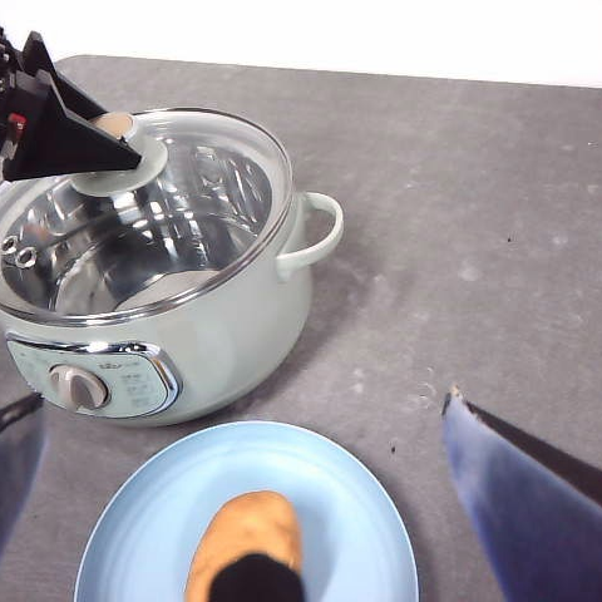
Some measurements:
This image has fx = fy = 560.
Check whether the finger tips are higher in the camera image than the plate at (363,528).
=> Yes.
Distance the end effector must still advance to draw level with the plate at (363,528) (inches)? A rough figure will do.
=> About 6 in along the axis.
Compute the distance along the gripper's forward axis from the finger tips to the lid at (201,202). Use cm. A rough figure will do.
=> 38 cm more.
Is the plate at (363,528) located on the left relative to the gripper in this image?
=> No.
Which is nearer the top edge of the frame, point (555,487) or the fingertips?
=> The fingertips are closer to the top edge than point (555,487).
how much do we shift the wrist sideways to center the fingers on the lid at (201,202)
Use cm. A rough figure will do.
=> Around 4 cm to the left.
